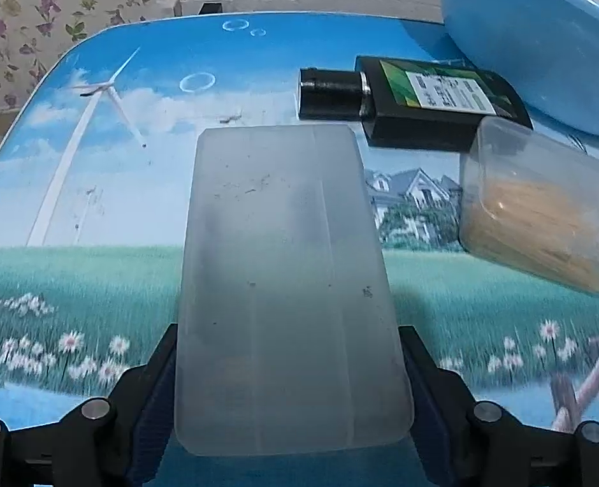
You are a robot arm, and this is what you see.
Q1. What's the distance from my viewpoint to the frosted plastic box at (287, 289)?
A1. 10.8 cm

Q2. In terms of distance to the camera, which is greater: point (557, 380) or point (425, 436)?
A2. point (557, 380)

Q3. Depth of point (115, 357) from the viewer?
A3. 12.1 cm

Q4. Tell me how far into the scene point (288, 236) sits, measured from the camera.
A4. 11.7 cm

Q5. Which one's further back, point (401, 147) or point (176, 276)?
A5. point (401, 147)

